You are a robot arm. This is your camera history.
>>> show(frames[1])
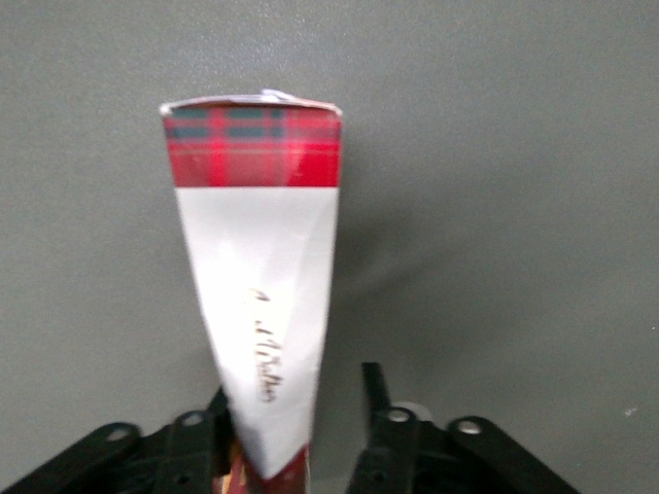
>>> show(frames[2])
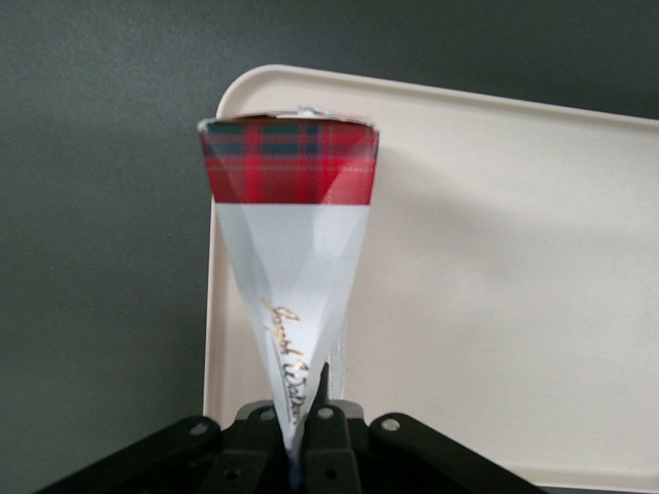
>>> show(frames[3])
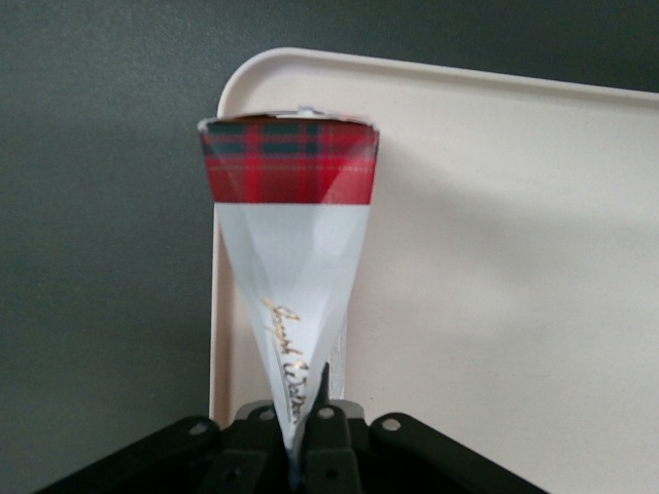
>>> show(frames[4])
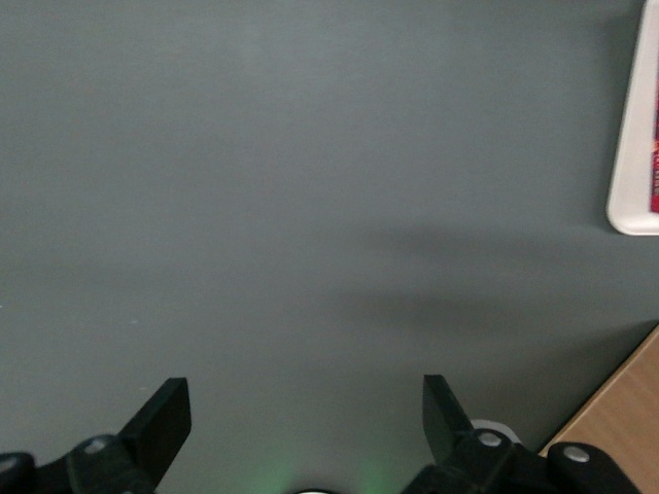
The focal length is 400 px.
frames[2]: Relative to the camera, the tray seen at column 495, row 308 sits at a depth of 27.3 centimeters.
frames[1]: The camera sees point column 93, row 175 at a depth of 19.1 centimeters.
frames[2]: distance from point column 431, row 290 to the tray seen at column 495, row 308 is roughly 4.8 centimeters
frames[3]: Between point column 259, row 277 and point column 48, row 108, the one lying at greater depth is point column 48, row 108.
